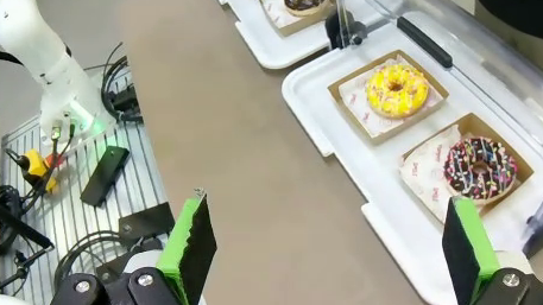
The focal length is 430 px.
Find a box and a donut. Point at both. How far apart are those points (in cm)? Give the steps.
Box: at (406, 122), depth ≈ 62.6 cm
Donut: at (396, 88), depth ≈ 67.3 cm
Offset in the image plane ≈ 5.2 cm
Depth offset = 67.3 - 62.6 = 4.7 cm
Straight-line distance = √(offset in the image plane² + depth offset²) = √(5.2² + 4.7²) = 7.0 cm
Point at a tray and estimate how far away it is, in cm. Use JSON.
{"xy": [406, 227], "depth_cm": 52.6}
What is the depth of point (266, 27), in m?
0.85
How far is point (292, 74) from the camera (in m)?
0.73
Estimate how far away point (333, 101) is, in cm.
69.7
